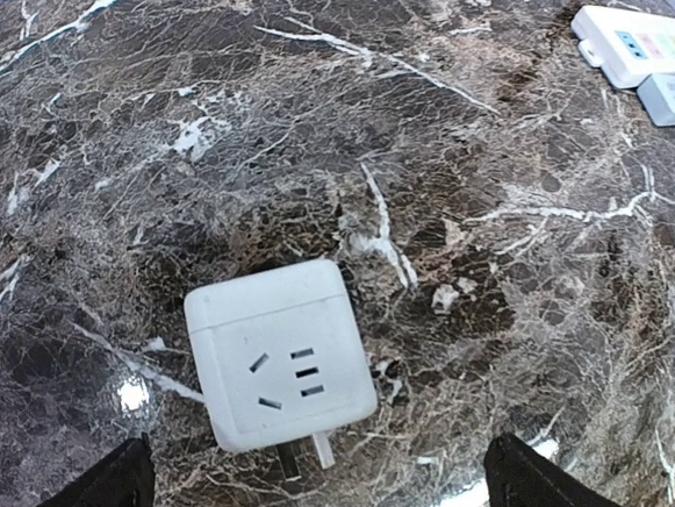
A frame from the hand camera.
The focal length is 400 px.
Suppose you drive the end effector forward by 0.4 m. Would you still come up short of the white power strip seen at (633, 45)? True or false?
False
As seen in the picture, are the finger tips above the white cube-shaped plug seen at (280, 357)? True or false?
False.
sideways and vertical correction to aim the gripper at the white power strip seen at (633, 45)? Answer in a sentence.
Correction is 0.282 m to the right and 0.159 m up.
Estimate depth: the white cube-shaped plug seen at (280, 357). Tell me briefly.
0.126 m, roughly.
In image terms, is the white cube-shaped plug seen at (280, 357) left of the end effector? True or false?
True
